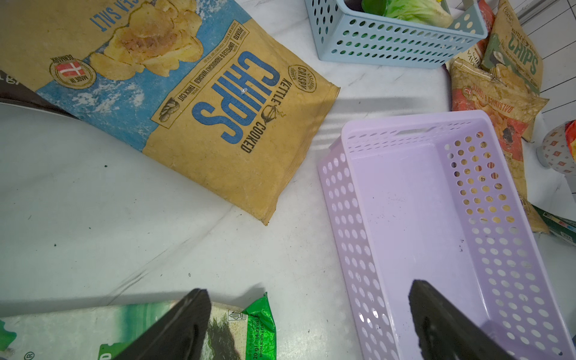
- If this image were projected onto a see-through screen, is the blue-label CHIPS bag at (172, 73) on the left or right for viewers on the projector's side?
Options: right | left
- left
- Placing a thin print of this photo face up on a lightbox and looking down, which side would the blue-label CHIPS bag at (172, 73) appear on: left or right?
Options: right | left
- left
